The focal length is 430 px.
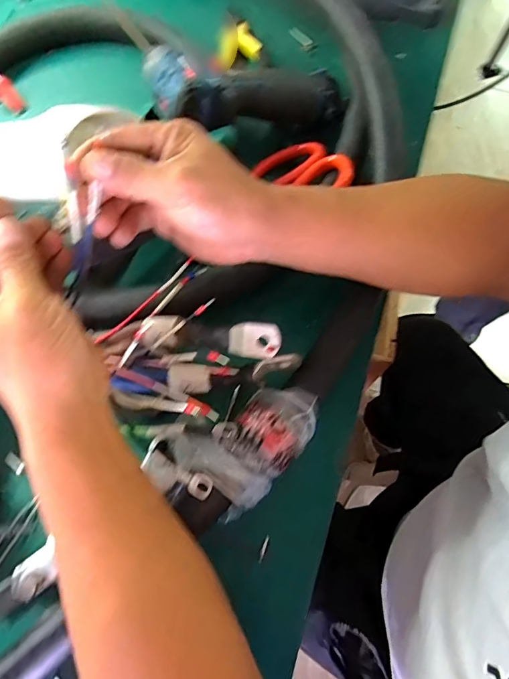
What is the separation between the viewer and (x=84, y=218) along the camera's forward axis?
278 mm

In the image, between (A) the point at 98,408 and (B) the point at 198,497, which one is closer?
(A) the point at 98,408

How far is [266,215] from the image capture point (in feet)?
0.940

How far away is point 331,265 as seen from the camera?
1.062ft

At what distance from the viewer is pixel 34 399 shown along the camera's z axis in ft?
0.776

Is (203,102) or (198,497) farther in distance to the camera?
(203,102)

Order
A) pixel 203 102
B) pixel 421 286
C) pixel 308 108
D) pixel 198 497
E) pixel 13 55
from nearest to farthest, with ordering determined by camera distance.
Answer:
pixel 198 497
pixel 421 286
pixel 203 102
pixel 308 108
pixel 13 55

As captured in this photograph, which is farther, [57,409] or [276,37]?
[276,37]

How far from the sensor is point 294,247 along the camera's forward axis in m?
0.306

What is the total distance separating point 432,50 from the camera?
0.542m

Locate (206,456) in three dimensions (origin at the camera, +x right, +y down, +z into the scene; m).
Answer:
(-0.033, 0.081, 0.300)

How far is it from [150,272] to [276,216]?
0.184 metres

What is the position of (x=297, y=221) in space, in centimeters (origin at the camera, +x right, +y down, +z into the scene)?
(2.9, -8.0, 29.4)

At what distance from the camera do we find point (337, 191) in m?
0.310

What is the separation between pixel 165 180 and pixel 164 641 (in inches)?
9.96

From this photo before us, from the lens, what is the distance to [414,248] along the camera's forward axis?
1.022ft

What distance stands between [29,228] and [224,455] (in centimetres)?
19.3

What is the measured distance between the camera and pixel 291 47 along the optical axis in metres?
0.538

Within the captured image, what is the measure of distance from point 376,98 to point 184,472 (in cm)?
36.9

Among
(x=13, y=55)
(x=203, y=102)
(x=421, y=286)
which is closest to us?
(x=421, y=286)

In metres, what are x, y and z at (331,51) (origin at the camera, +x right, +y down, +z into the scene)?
(0.092, -0.345, 0.519)

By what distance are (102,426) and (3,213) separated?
139 mm

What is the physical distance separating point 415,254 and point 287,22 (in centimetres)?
39.8
